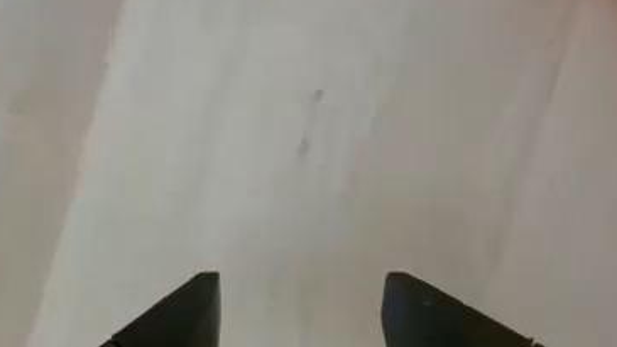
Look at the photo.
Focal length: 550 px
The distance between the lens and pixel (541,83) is 17 centimeters.
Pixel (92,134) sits 18 centimeters from the camera.
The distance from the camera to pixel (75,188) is 18 centimeters.
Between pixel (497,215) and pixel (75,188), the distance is 14 centimeters.
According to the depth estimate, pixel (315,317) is 17 centimeters from the camera.
